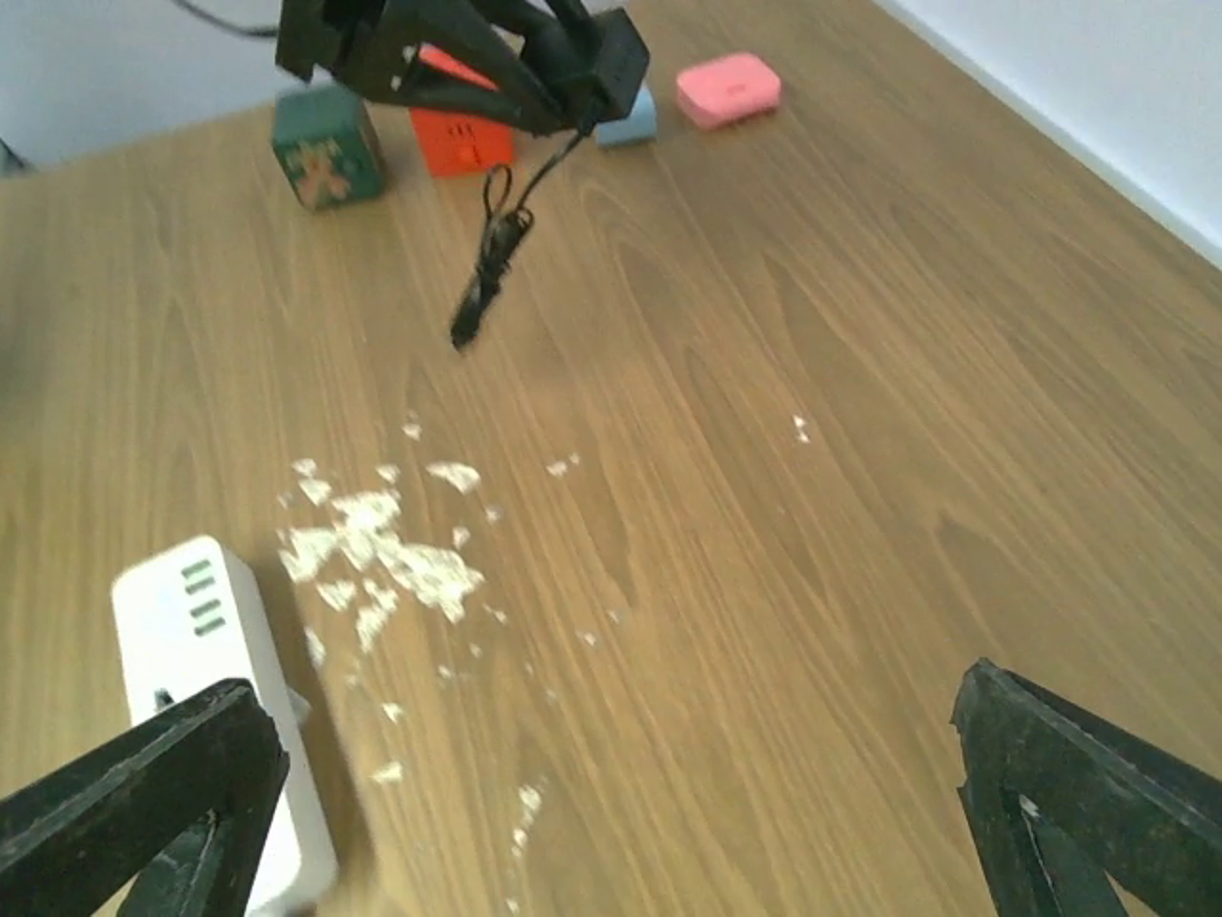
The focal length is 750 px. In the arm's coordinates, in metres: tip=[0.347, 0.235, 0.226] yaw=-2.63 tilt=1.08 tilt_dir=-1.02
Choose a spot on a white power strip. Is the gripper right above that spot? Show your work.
White power strip: at (188, 606)
Spot straight below the gripper: (663, 893)
Error right in the picture ≈ -0.197 m
Error up in the picture ≈ 0.106 m
Picture right, in the arm's axes = (cos(yaw), sin(yaw)) = (cos(-2.63), sin(-2.63)) = (-0.872, -0.490)
Picture up, in the arm's axes = (-sin(yaw), cos(yaw)) = (0.490, -0.872)
Move = error right × picture right + error up × picture up = -0.197 × (-0.872, -0.490) + 0.106 × (0.490, -0.872) = (0.224, 0.004) m
Goal = tip + move = (0.347, 0.235) + (0.224, 0.004) = (0.571, 0.239) m
Distance to move = √(0.224² + 0.004²) = 0.224 m
Lined up (within 0.02 m)? 0.224 ≥ 0.02, so no
